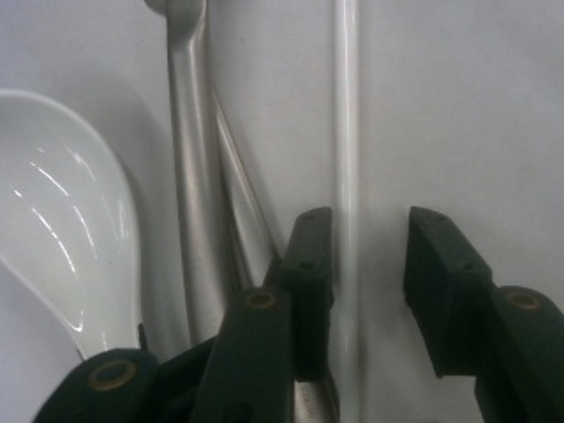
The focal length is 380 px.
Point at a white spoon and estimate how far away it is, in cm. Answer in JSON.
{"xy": [46, 196], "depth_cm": 10.1}
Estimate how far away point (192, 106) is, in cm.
10.3
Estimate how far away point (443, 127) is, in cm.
11.2
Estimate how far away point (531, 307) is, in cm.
6.5
